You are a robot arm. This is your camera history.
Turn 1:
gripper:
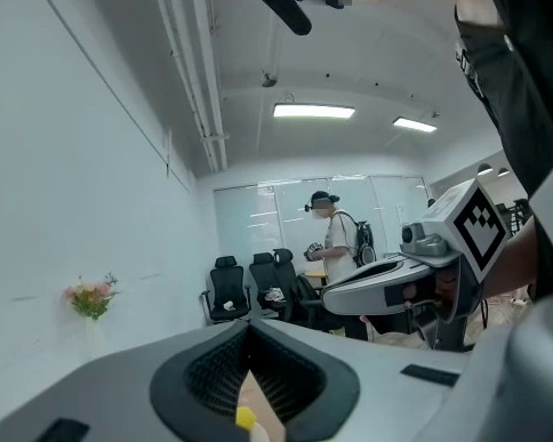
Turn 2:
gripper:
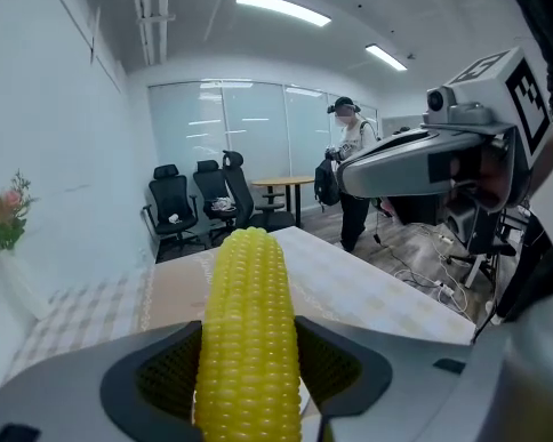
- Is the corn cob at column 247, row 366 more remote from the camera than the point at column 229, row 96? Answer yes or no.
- No
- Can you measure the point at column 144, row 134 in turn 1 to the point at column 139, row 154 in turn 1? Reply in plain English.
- I'd say 23 cm.
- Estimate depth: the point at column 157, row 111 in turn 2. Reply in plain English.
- The depth is 176 cm.
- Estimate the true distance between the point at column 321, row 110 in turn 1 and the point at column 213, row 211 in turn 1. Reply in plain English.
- I'd say 215 cm.
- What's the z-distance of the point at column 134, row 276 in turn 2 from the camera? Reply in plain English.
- Depth: 37 cm.
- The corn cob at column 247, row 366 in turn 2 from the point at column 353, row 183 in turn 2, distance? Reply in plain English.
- 13 cm or so.
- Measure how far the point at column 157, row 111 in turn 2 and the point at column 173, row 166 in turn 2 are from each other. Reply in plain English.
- About 81 cm, straight-line.
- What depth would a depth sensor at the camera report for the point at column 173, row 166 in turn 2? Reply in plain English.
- It's 195 cm away.
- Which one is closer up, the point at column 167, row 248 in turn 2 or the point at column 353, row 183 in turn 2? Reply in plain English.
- The point at column 353, row 183 in turn 2 is nearer.
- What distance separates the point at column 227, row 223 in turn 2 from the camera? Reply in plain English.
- Maybe 231 cm.
